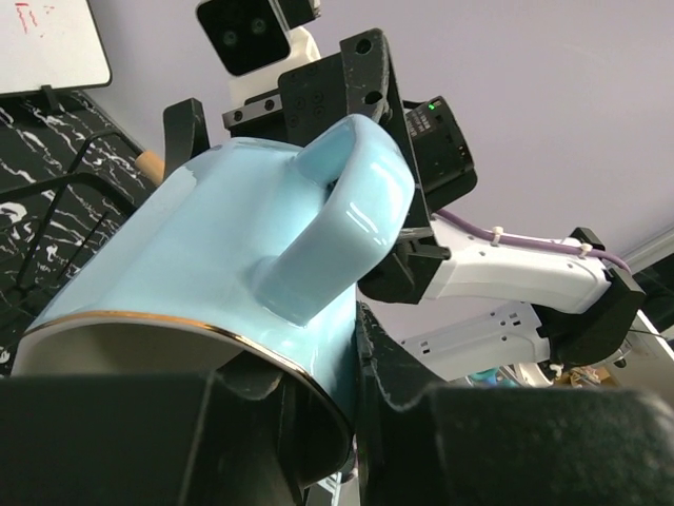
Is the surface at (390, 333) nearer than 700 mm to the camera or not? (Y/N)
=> N
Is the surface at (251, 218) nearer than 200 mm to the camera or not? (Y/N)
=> Y
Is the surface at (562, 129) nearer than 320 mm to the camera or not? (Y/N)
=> N
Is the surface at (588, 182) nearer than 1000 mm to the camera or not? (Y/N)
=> Y
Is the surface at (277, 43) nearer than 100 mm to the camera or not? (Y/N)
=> N
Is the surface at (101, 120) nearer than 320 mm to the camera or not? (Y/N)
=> N
